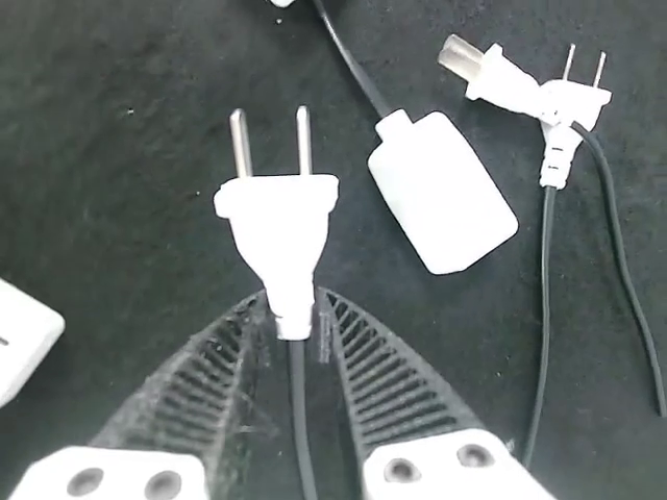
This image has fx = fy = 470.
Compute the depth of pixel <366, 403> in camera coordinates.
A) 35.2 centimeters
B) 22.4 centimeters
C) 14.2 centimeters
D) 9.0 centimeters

D

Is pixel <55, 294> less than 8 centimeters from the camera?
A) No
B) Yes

A

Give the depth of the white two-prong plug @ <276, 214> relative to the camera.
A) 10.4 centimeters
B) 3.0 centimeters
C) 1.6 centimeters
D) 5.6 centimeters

A

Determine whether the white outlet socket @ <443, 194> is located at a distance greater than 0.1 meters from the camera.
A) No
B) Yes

B

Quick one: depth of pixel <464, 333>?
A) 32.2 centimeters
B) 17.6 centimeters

B

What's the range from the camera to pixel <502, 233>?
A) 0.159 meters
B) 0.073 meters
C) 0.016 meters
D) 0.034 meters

A

